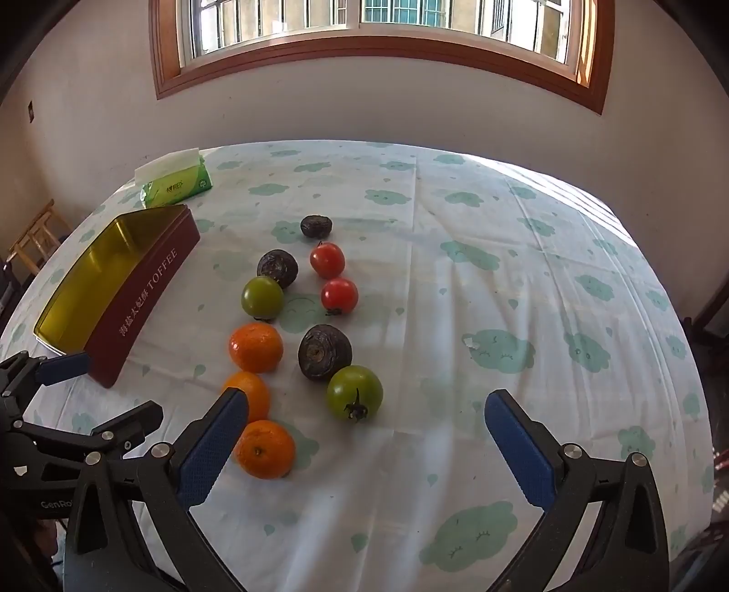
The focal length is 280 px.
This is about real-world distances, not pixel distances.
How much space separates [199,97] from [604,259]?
1.235 metres

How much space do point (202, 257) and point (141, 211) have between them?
0.156 metres

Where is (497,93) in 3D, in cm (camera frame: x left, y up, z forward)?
(-36.9, 60.1, 54.6)

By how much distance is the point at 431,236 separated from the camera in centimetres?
31.7

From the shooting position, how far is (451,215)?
0.352 m

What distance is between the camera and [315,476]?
0.156 meters

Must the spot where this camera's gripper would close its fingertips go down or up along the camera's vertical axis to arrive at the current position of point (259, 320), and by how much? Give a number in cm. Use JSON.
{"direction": "up", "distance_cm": 2.6}

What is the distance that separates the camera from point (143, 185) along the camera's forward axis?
355 millimetres

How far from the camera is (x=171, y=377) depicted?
195mm

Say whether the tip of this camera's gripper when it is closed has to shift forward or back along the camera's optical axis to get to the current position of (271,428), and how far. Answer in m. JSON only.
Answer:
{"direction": "forward", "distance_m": 0.022}

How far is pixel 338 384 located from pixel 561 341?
0.215 m

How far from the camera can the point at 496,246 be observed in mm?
313

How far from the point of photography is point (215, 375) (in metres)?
0.200

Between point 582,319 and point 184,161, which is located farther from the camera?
point 184,161

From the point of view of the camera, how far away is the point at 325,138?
0.757 metres

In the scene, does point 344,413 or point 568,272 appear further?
point 568,272

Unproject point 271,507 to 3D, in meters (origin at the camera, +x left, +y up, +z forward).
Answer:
(0.061, -0.128, 0.140)

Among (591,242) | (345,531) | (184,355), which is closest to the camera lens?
(345,531)

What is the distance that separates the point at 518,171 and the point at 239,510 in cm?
69.9

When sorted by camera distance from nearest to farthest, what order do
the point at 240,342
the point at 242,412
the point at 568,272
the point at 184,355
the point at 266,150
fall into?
the point at 242,412
the point at 240,342
the point at 184,355
the point at 568,272
the point at 266,150

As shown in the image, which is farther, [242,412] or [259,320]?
[259,320]

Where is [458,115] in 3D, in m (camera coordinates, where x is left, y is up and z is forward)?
(-0.263, 0.549, 0.628)

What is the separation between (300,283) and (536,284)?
25.5 centimetres

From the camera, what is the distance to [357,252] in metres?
0.297

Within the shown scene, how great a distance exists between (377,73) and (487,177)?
471 millimetres

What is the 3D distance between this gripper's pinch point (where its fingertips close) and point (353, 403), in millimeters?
38

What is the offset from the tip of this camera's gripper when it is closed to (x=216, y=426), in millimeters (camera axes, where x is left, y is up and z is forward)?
(52, -4, -49)
